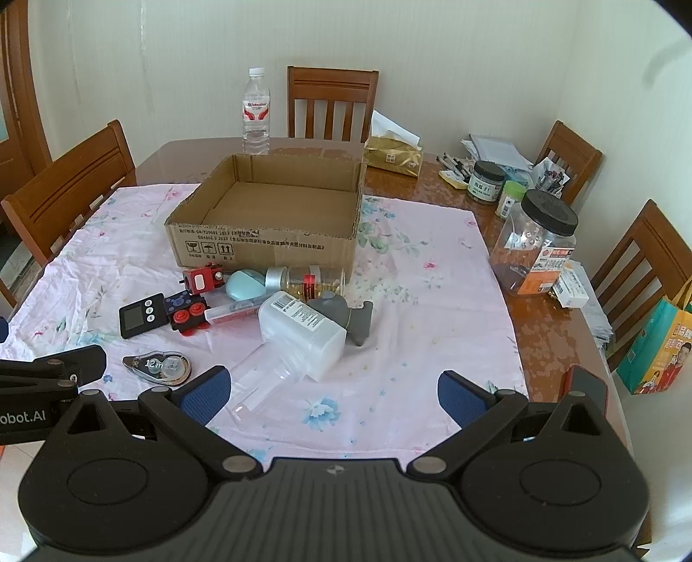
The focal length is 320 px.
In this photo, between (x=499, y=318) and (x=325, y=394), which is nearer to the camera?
(x=325, y=394)

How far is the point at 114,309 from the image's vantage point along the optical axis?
14.40 inches

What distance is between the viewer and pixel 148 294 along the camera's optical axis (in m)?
0.390

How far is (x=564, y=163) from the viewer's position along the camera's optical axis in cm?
109.4

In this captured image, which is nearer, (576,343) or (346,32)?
(576,343)

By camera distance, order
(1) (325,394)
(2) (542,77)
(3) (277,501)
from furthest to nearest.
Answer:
(2) (542,77) → (1) (325,394) → (3) (277,501)

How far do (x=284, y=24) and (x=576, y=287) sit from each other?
55.50 inches

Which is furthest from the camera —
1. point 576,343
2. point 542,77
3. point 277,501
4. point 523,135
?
point 523,135

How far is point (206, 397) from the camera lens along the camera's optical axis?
0.356 ft

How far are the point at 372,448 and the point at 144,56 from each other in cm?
179.4

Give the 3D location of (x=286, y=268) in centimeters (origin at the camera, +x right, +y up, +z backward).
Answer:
(-6.0, 3.5, -39.6)

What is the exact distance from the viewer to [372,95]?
118.1cm

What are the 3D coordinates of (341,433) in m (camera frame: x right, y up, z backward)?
(0.007, -0.133, -0.291)

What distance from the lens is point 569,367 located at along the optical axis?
354 mm

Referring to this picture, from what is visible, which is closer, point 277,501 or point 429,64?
point 277,501

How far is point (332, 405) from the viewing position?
312mm

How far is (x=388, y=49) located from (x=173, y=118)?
1.082m

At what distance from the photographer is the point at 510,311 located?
41.6 centimetres

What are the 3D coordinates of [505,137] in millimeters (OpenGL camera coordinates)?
(848, 788, -1296)

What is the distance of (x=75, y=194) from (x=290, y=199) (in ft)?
1.730

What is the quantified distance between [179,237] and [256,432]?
265 millimetres

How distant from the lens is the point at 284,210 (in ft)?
1.709
